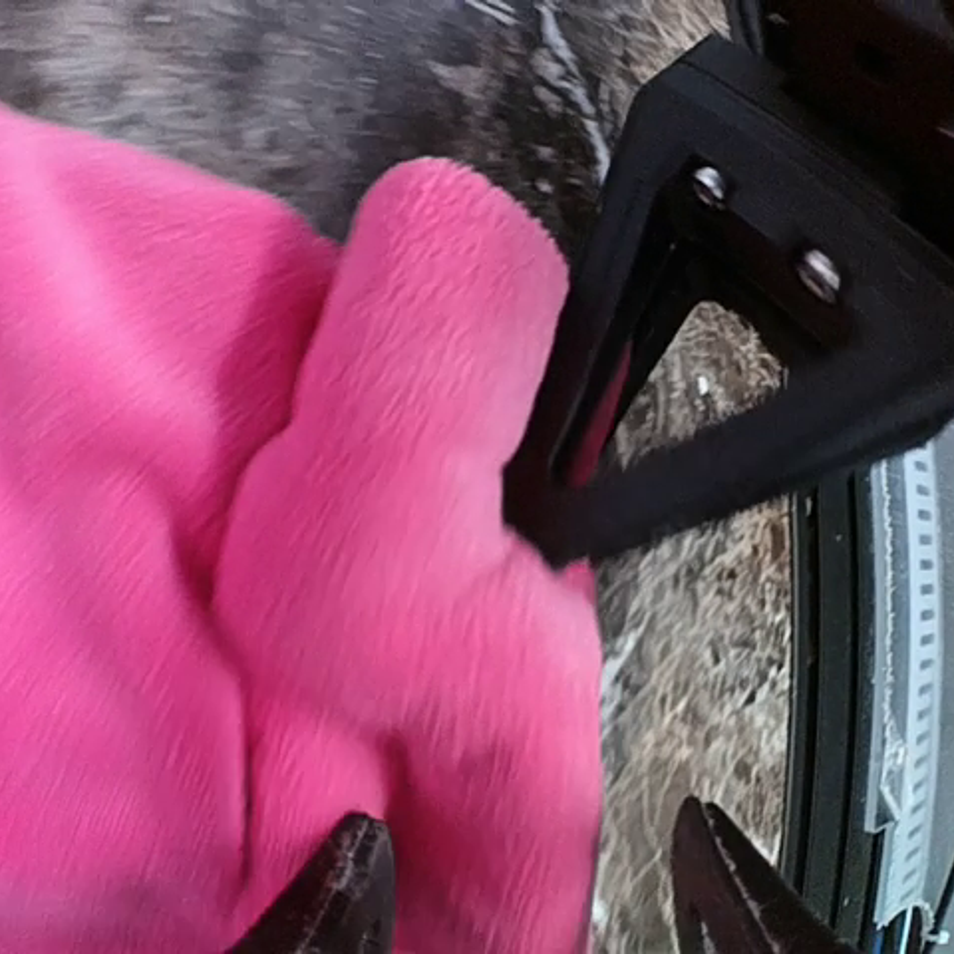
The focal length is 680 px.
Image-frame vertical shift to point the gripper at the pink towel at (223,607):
Up
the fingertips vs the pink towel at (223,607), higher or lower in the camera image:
Lower
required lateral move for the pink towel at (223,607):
Left
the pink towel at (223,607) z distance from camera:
9.1 cm
